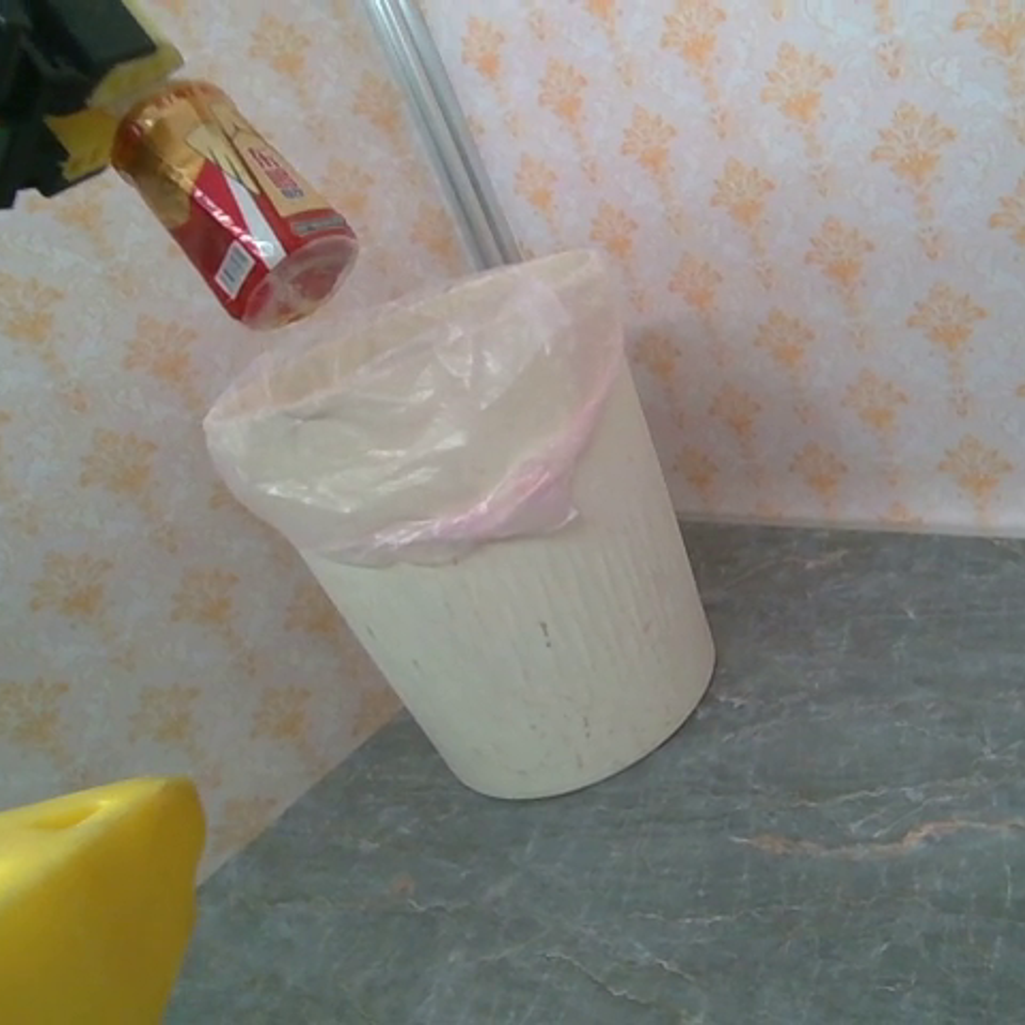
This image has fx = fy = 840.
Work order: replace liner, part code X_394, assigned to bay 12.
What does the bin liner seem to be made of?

Thin, translucent plastic

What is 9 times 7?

Nine times seven is 63.

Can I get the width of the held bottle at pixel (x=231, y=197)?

It measures about 0.058 m.

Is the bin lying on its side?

No, it's standing upright.

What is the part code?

The part code is X_394.

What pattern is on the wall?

The wall has a repeating orange floral pattern on a pale background.

